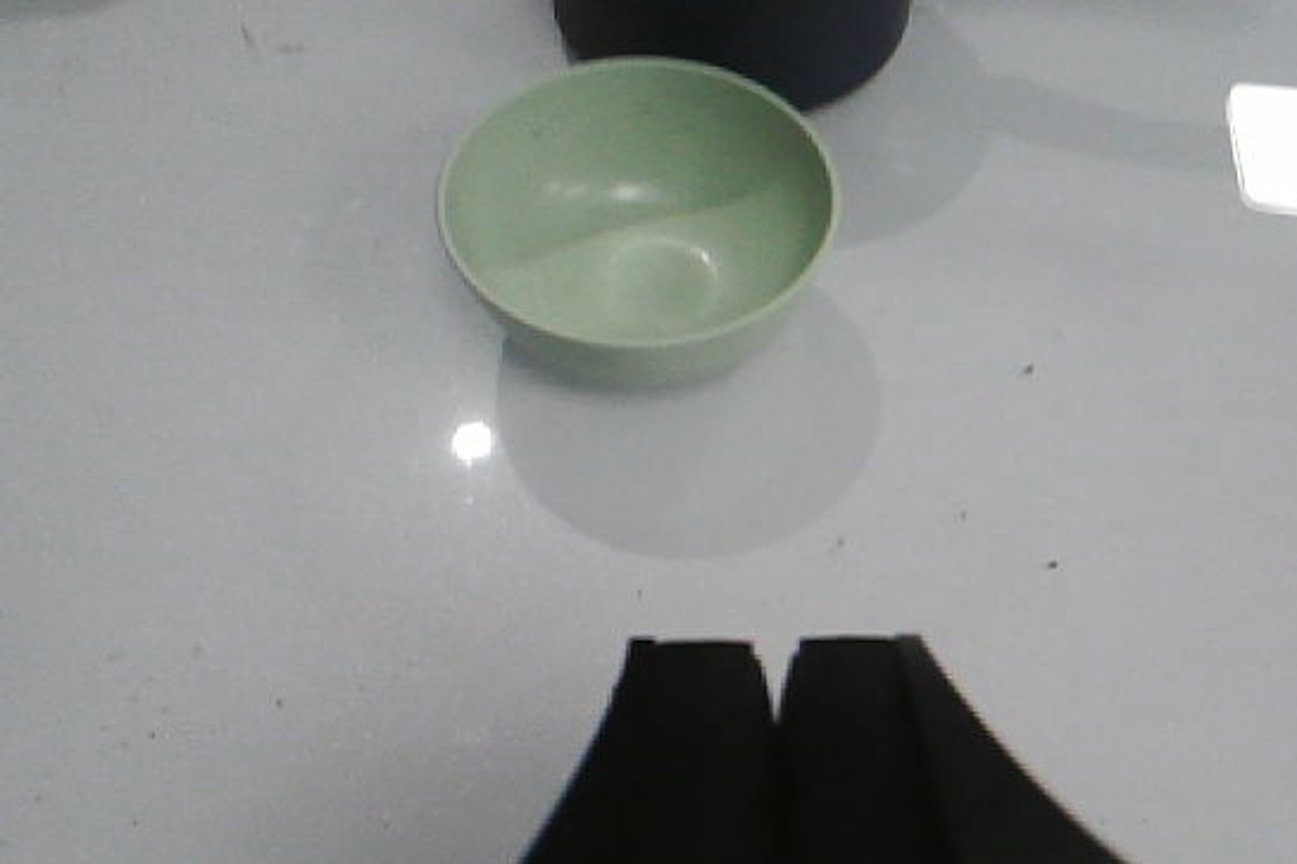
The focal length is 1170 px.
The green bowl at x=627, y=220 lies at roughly 472 mm from the camera.
